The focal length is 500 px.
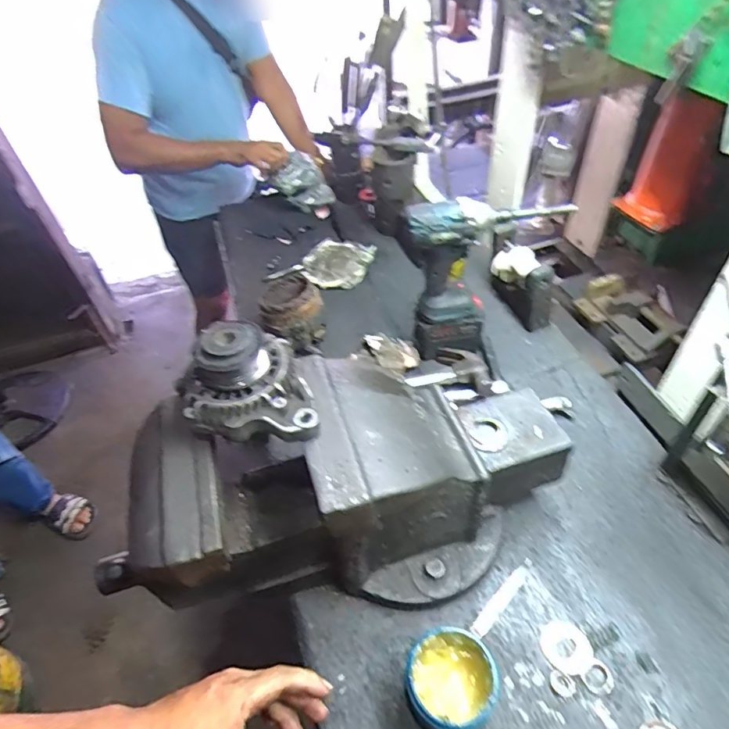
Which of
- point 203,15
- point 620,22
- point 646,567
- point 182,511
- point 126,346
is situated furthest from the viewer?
point 126,346

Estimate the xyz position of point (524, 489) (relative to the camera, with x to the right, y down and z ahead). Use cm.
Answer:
(21.2, 16.5, 66.2)

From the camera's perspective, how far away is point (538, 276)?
34.24 inches

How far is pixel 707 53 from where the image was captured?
66.1 centimetres

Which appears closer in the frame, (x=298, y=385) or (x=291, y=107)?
(x=298, y=385)

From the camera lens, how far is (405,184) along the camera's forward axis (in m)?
1.026

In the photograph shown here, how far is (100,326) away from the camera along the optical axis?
6.851 feet

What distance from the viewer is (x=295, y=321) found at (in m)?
0.914

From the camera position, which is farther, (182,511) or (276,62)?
(276,62)

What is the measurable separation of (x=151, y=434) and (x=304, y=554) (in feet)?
0.720

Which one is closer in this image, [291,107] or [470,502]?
[470,502]

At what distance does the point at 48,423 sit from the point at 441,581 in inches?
71.65

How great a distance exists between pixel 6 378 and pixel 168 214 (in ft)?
3.677

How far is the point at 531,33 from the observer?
0.906 meters

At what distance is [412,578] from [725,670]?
14.28 inches

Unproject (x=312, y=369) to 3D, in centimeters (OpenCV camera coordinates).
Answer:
(-5.7, 0.5, 55.3)

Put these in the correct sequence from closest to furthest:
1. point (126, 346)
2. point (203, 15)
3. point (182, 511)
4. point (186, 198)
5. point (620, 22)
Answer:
1. point (182, 511)
2. point (620, 22)
3. point (203, 15)
4. point (186, 198)
5. point (126, 346)

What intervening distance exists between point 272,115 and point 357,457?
4.466 ft

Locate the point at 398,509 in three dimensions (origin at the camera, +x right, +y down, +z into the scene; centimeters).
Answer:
(3.3, 14.2, 49.3)

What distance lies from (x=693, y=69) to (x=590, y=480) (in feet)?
1.936

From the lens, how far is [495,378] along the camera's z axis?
0.839 metres

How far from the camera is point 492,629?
612 mm

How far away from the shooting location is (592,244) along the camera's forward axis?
4.687ft
